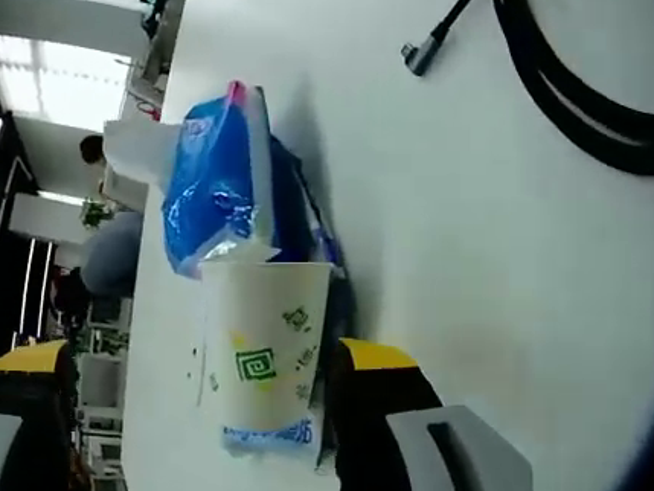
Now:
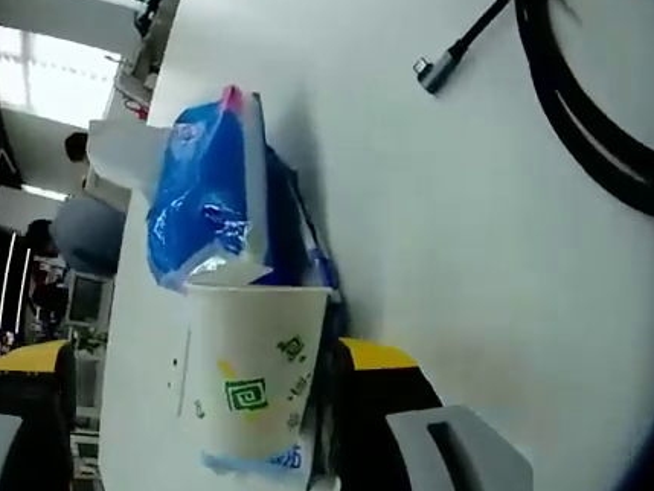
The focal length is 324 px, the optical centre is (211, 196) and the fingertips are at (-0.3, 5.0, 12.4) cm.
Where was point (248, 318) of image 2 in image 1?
[255, 291]
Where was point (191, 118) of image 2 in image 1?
[199, 113]
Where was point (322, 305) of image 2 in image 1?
[326, 278]
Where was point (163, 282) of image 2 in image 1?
[180, 270]
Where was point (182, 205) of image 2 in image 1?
[193, 193]
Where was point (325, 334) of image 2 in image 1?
[329, 308]
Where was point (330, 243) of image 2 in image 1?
[333, 223]
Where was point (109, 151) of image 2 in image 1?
[124, 149]
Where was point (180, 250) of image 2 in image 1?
[194, 236]
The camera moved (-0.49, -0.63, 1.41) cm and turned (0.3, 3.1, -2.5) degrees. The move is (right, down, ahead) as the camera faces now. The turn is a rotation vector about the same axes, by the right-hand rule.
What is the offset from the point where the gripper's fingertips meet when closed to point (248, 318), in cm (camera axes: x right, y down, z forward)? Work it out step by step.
Same point in image 1: (255, 291)
Lens distortion: too large to triangulate
Depth ≈ 12.4 cm
Right of the camera ≈ 1.5 cm
Down from the camera ≈ 4.9 cm
From the fingertips = (right, down, depth) − fingertips = (1.5, 4.9, 12.4) − (-0.3, 5.0, 12.4) = (1.8, -0.1, 0.0) cm
If I closed now, would that point be between the fingertips? yes
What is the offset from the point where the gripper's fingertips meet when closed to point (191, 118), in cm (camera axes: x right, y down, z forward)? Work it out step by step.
Same point in image 1: (199, 113)
Lens distortion: small
Without the rotation = (199, 113) rotated by (-0.3, -3.1, 2.5) degrees = (185, 114)
Shift in x = 185 − 191 = -6 px, too small to triangulate
Depth ≈ 23.6 cm
Right of the camera ≈ -1.5 cm
Down from the camera ≈ -5.9 cm
From the fingertips = (right, down, depth) − fingertips = (-1.5, -5.9, 23.6) − (-0.3, 5.0, 12.4) = (-1.2, -10.9, 11.2) cm
If I closed now, would that point be between the fingertips? no
